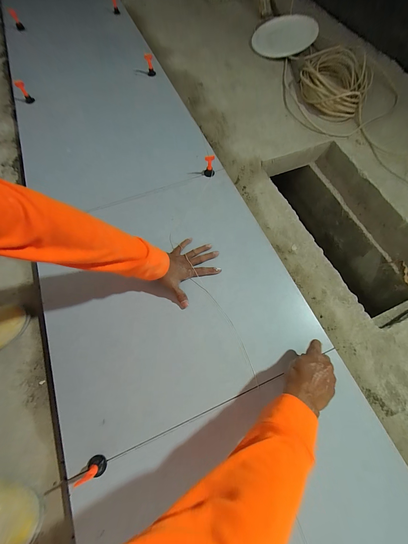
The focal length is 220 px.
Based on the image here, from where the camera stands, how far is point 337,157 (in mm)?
792

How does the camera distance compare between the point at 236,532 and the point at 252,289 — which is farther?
the point at 252,289

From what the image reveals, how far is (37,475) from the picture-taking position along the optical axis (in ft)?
1.40

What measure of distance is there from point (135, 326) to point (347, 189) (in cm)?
89.3

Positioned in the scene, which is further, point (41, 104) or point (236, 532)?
point (41, 104)

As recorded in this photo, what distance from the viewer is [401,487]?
39.9 cm

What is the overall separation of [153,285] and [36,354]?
31.2cm

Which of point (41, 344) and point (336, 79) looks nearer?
point (41, 344)

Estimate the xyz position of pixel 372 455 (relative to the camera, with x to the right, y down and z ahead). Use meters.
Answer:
(0.330, 0.359, 0.430)

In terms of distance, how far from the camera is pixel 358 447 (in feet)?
1.45

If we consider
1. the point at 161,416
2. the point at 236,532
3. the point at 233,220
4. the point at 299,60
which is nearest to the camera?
the point at 236,532

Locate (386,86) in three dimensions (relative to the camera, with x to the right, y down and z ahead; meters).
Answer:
(0.773, -0.785, 0.932)

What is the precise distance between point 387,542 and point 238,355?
1.239ft

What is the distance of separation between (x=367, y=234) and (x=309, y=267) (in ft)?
1.11

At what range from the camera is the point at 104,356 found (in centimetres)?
49.6

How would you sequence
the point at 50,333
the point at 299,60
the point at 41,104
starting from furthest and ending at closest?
the point at 41,104 → the point at 299,60 → the point at 50,333

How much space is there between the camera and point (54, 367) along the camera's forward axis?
1.576 ft

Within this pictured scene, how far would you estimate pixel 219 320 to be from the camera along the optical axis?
52.6cm

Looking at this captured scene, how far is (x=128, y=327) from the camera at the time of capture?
522 millimetres

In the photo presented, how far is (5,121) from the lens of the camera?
0.80 m

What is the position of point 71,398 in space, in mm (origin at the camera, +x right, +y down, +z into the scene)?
(-278, 264, 459)

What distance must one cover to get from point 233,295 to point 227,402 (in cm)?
25.0

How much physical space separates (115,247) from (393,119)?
1.20 meters
